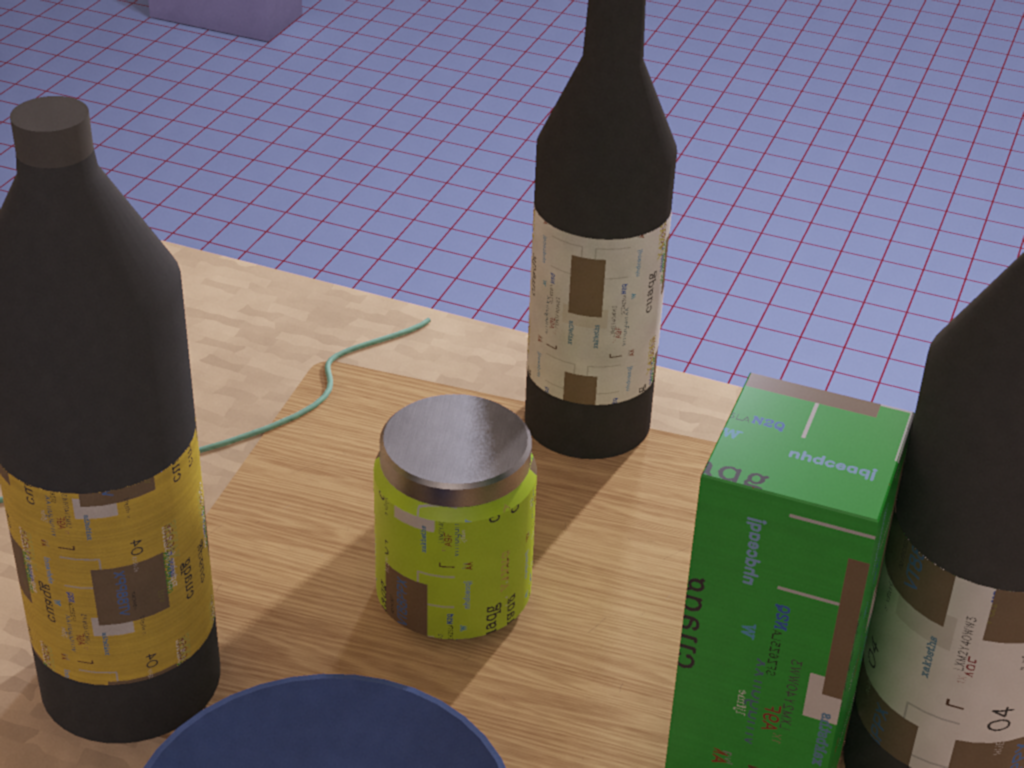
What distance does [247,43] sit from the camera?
9.705 ft

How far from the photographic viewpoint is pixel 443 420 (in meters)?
0.853

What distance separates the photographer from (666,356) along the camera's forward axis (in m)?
2.239

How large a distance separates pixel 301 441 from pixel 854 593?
0.421 meters

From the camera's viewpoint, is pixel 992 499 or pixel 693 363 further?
pixel 693 363

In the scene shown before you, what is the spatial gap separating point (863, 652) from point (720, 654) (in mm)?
100

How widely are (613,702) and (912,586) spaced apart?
0.614 feet

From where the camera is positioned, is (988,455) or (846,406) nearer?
(988,455)

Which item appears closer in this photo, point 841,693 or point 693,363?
point 841,693

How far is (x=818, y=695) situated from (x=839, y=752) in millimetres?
103

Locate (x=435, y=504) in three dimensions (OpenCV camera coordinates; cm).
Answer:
(-3.7, 5.8, 82.0)

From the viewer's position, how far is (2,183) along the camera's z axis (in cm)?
254.8

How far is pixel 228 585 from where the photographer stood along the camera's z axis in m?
0.903

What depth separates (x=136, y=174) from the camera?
8.469 ft

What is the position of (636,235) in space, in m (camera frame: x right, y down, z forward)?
(0.066, -0.079, 0.912)

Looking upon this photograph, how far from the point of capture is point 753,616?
70.3 cm

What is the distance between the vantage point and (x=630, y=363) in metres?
0.964
